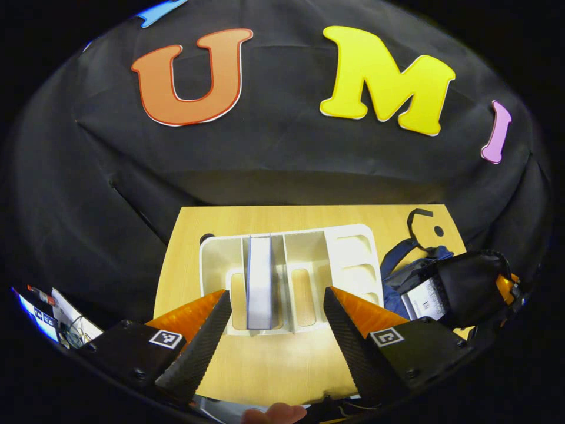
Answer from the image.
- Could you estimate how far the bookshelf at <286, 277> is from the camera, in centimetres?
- Close to 43.9cm.
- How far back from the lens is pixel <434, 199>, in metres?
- Roughly 0.595m.
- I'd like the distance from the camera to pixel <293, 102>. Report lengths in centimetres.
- Approximately 33.7cm.
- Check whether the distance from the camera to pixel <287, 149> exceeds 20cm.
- yes
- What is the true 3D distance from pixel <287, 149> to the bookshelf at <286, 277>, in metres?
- Roughly 0.364m in a straight line.
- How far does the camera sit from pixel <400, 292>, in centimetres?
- About 39.8cm from the camera.
